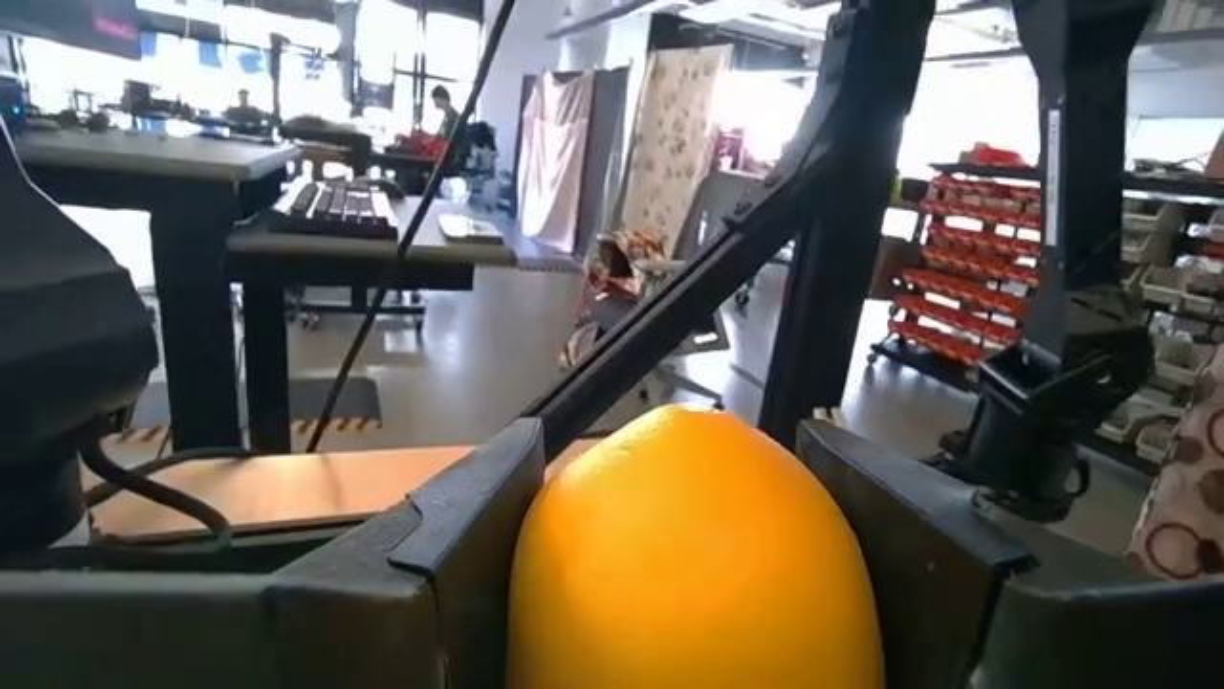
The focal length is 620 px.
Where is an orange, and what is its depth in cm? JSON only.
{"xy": [693, 557], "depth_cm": 7.1}
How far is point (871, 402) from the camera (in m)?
3.10
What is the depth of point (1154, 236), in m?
2.52
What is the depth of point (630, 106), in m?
4.44
